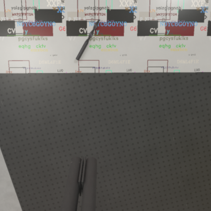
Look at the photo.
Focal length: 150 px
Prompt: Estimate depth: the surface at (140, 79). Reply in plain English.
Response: It's about 33.8 cm away.

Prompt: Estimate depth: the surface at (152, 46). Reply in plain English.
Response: Approximately 33.1 cm.

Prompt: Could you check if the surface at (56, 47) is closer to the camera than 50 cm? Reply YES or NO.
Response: YES

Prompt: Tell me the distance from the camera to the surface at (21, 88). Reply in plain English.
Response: That's 31.6 cm.

